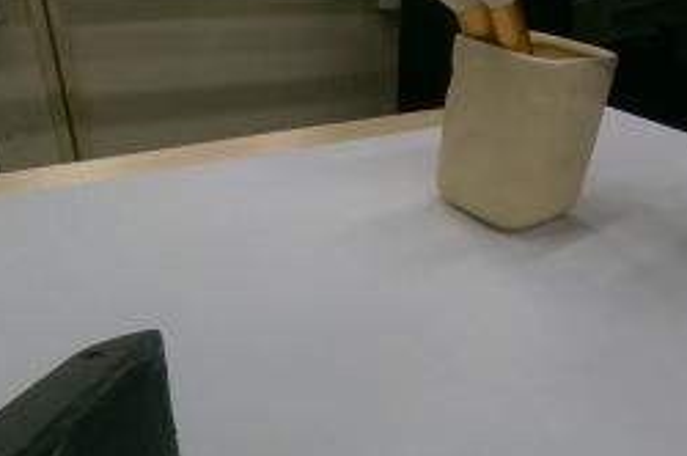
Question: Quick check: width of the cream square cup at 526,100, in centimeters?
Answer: 9.7 cm.

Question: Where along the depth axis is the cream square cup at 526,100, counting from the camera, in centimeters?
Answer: 33.9 cm.

